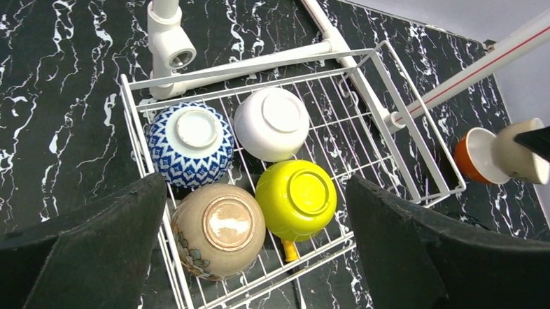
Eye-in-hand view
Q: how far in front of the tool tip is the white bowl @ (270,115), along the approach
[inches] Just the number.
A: 7.9
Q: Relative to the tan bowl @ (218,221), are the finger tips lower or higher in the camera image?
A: higher
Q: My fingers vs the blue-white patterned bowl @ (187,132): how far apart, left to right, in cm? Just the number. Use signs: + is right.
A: -8.0
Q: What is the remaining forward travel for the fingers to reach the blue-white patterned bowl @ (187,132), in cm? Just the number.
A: 15.1
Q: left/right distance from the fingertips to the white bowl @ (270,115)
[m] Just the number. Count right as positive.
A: 0.016
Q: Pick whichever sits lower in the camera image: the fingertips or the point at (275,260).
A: the point at (275,260)
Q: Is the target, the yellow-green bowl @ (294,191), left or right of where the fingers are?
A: right
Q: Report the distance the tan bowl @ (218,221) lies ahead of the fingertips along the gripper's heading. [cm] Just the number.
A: 5.8
